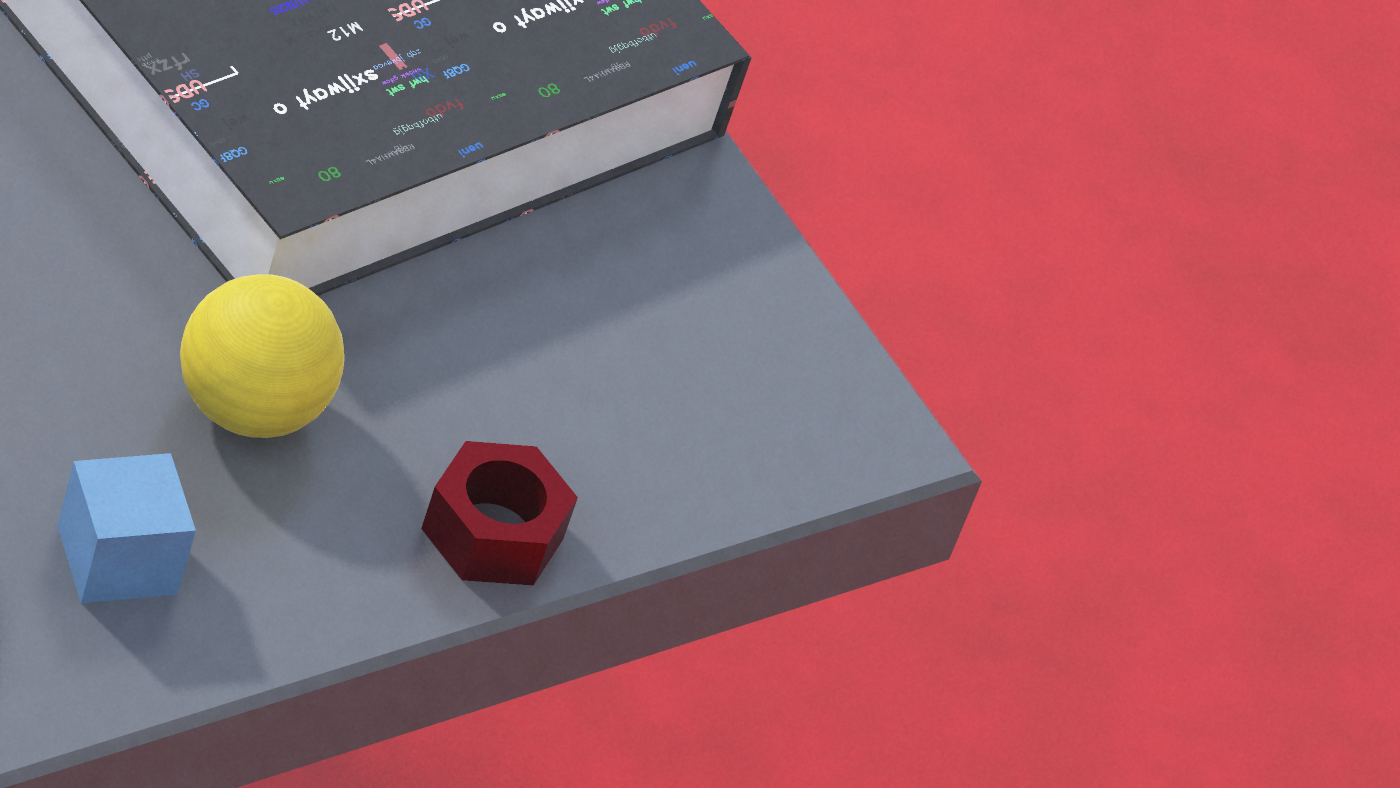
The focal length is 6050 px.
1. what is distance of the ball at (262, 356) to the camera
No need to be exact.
around 4 ft
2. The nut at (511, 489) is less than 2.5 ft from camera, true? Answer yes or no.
no
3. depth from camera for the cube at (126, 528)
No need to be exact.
around 4 ft
